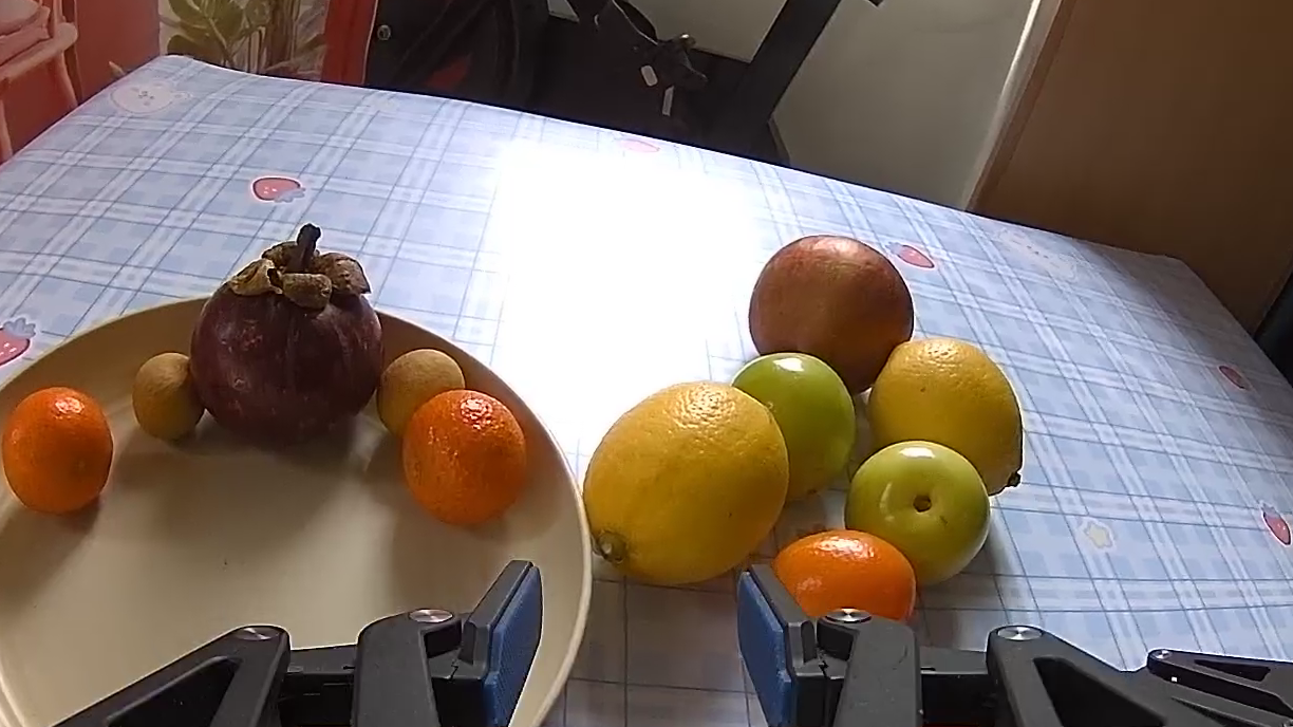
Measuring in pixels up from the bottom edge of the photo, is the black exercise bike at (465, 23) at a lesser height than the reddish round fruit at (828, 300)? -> No.
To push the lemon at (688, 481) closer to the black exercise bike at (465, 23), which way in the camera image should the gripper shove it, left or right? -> Left.
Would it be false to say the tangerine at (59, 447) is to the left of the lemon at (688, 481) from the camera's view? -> No.
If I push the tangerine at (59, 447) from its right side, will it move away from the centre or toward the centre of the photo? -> Away from the centre.
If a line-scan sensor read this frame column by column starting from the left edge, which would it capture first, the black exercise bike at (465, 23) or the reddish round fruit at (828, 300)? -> The black exercise bike.
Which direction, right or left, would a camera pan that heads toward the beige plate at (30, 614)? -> Left.
